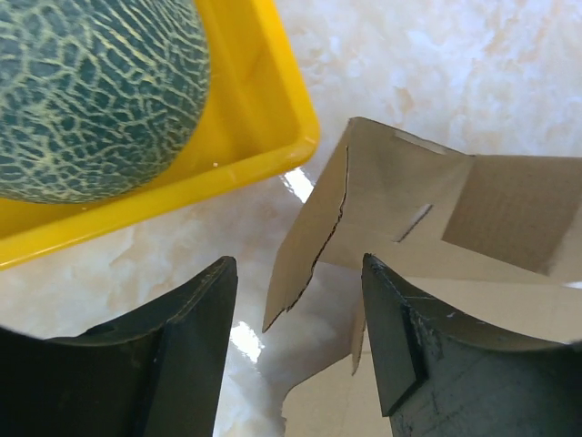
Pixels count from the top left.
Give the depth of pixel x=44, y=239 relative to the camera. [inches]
5.5 inches

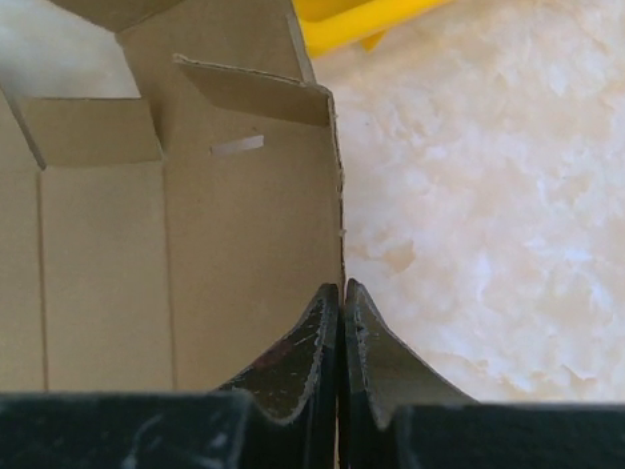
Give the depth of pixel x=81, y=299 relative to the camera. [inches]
9.0 inches

